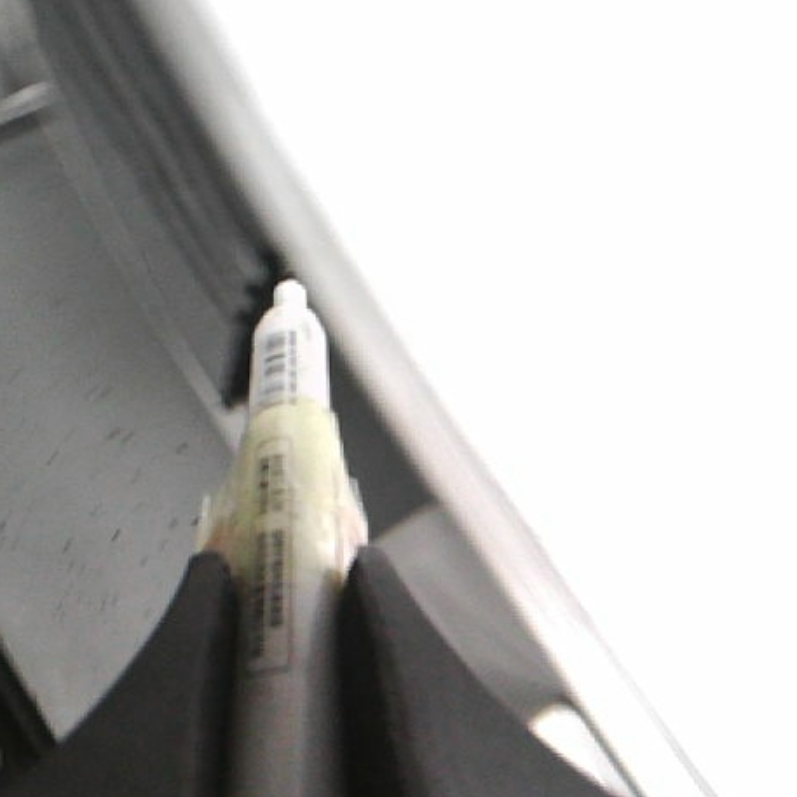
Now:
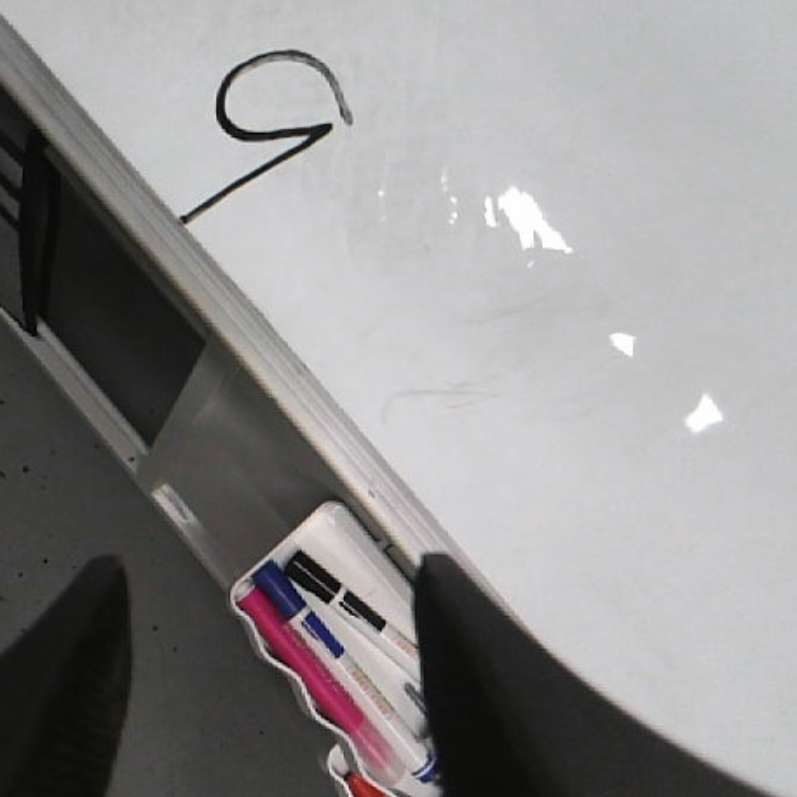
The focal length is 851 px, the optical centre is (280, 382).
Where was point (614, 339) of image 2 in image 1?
out of view
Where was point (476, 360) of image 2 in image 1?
out of view
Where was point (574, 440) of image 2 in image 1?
out of view
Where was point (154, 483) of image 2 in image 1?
hidden
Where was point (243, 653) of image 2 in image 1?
hidden
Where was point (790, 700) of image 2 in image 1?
out of view
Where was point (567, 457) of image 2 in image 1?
out of view
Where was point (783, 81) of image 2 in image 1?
out of view
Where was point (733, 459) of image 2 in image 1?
out of view
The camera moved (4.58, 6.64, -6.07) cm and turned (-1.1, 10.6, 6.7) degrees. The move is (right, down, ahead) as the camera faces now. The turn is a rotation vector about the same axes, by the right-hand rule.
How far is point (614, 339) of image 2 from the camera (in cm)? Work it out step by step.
In image 1: out of view, so can't triangulate
Depth by eye ≈ 29.7 cm
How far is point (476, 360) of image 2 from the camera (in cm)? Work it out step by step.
In image 1: out of view, so can't triangulate
Depth by eye ≈ 31.6 cm
